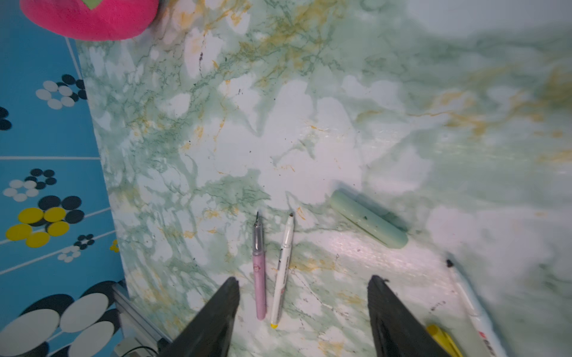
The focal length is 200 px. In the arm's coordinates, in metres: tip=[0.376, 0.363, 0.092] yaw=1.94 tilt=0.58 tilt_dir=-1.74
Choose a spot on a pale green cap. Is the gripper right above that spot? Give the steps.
Pale green cap: at (368, 222)
Where the gripper would land: (346, 223)
Gap right in the picture ≈ 0.018 m
Gap up in the picture ≈ 0.007 m
Picture right, in the arm's axes = (cos(yaw), sin(yaw)) = (cos(1.94), sin(1.94)) = (-0.361, 0.933)
Picture up, in the arm's axes = (-sin(yaw), cos(yaw)) = (-0.933, -0.361)
Move = gap right * picture right + gap up * picture up = 0.018 * (-0.361, 0.933) + 0.007 * (-0.933, -0.361) = (-0.013, 0.014) m
Target = tip + move = (0.376, 0.363) + (-0.013, 0.014) = (0.363, 0.377) m
Length of the move = sqrt((-0.013)^2 + 0.014^2) = 0.019 m
Lined up (within 0.02 m)? 0.019 < 0.02, so yes
